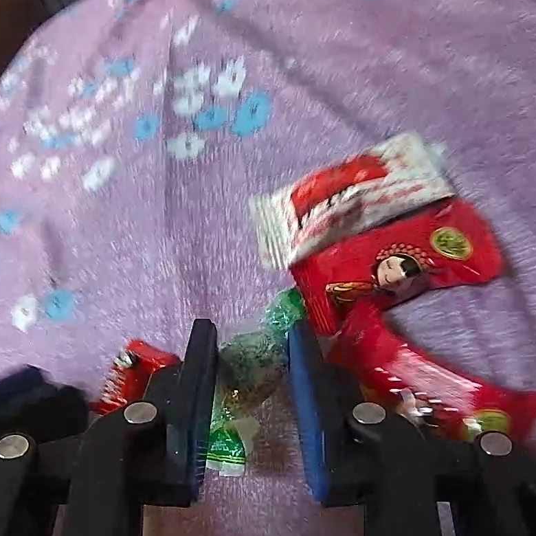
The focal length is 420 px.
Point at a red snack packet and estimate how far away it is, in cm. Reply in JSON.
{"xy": [442, 244], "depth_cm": 12.4}
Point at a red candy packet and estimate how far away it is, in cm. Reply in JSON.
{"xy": [125, 384], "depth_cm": 14.6}
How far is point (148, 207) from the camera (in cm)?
21.2
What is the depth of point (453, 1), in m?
0.20
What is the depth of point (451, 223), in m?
0.13
